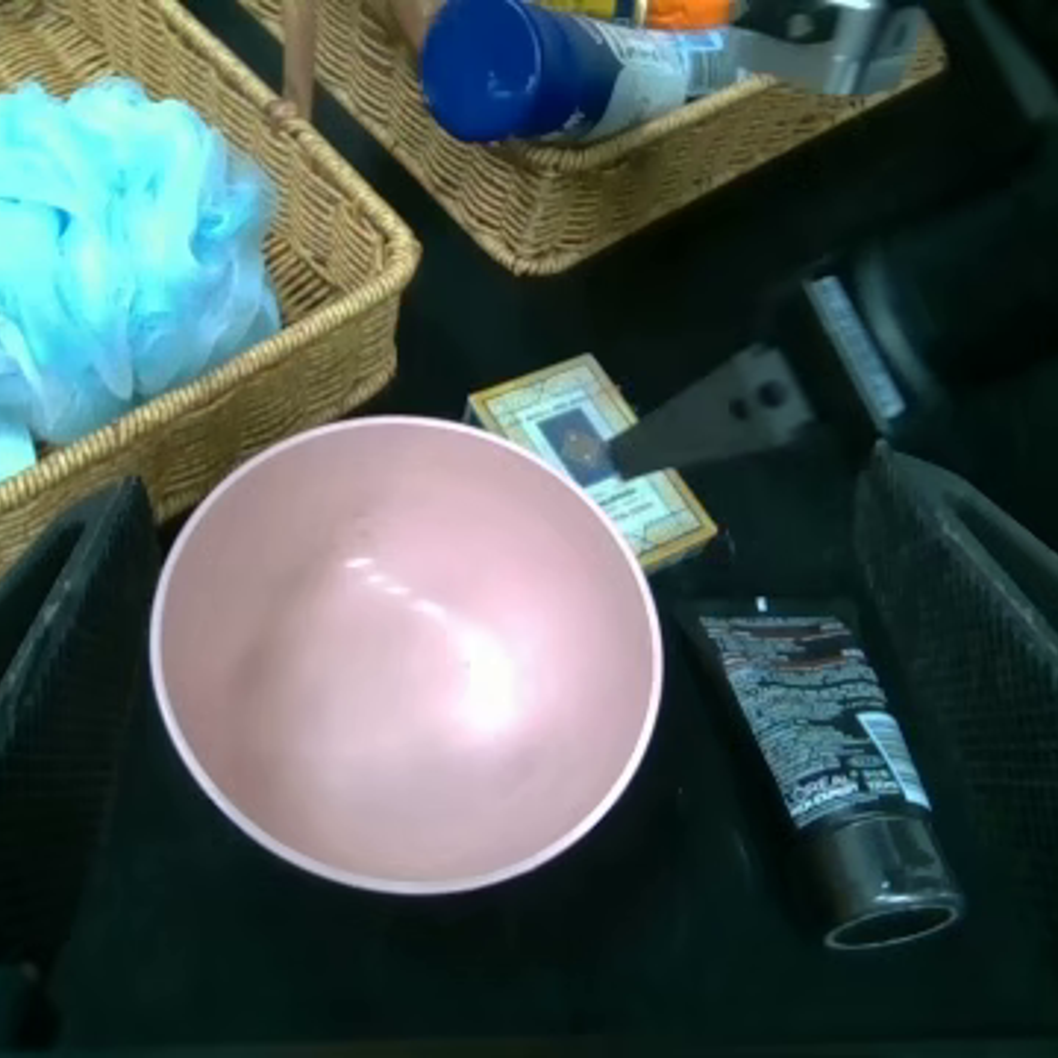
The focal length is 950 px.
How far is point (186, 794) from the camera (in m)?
0.312
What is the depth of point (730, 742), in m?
0.344
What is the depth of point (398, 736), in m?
0.321
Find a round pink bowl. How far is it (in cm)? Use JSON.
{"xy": [409, 645], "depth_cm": 33.8}
